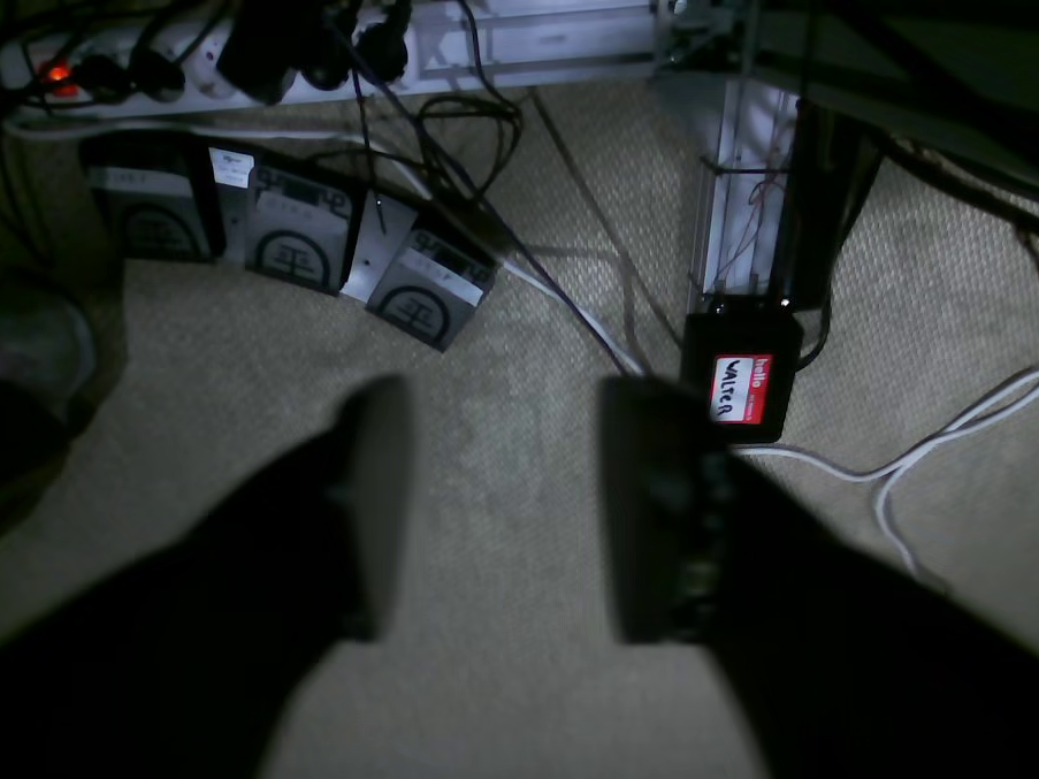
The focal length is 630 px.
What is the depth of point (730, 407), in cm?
57.6
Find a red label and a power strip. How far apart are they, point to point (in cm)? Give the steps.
Red label: at (739, 386), depth ≈ 56.4 cm
Power strip: at (206, 71), depth ≈ 43.4 cm
Gap across the image ≈ 46.8 cm
Depth gap = 56.4 - 43.4 = 13.0 cm
Distance = √(gap across the image² + depth gap²) = √(46.8² + 13.0²) = 48.6 cm
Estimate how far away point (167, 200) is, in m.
0.535
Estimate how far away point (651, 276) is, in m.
0.591
